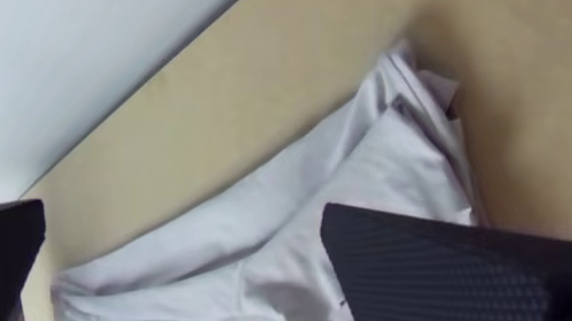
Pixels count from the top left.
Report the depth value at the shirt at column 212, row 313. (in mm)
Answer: ~437mm.
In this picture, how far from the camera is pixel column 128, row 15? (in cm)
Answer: ~43.4cm.
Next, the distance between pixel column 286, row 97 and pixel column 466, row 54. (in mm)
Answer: ~157mm.
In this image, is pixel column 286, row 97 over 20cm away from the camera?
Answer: Yes.
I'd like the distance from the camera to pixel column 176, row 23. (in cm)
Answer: ~47.5cm.
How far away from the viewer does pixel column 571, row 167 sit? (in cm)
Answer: ~24.2cm.
